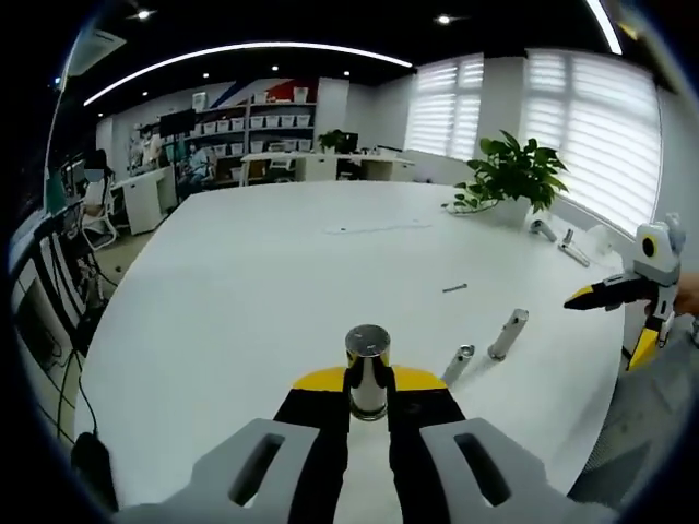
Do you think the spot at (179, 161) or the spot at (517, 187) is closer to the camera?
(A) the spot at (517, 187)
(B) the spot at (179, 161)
A
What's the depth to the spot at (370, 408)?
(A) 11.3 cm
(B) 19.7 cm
A
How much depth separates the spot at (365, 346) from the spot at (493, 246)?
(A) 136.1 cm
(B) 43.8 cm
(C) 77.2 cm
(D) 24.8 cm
B
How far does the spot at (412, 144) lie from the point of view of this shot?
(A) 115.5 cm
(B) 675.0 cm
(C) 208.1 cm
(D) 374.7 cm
D
